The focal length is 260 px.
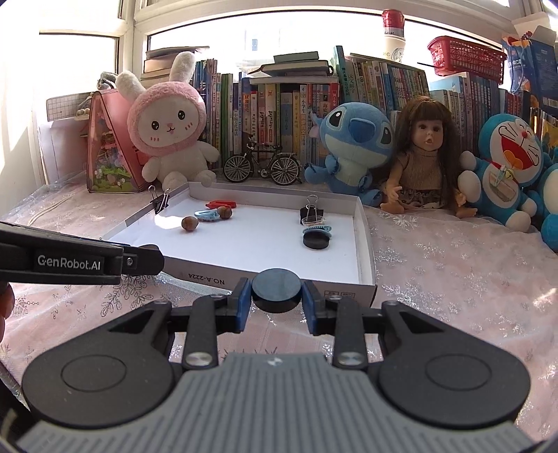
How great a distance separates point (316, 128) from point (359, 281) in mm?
351

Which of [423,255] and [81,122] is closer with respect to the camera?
[423,255]

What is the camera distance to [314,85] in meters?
0.531

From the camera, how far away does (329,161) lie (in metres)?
0.473

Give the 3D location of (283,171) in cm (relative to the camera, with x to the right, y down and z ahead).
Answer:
(1.8, -11.2, 57.1)

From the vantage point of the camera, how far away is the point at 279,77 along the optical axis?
52.8cm

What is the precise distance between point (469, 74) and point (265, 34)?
1.970 feet

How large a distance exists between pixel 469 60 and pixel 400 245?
0.528 m

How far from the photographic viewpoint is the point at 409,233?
0.351 metres

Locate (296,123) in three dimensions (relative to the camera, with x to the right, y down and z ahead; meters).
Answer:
(0.050, -0.234, 0.590)

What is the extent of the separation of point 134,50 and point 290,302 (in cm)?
107.4

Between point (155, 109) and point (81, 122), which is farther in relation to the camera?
point (81, 122)

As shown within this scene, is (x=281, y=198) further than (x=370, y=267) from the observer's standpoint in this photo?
Yes

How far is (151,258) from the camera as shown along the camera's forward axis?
5.38 inches

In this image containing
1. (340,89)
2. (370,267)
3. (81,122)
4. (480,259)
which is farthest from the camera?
(81,122)

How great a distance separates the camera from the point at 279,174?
573 millimetres

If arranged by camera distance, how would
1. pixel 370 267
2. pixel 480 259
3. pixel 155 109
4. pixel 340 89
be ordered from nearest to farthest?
pixel 370 267 < pixel 480 259 < pixel 155 109 < pixel 340 89

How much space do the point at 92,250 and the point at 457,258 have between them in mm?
379

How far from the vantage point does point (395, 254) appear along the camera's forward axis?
0.993 feet

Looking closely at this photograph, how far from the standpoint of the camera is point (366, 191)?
0.461 m

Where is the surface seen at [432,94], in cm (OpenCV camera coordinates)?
(38.1, -31.0, 49.4)

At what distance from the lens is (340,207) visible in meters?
0.403

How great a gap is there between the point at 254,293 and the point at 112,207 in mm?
432
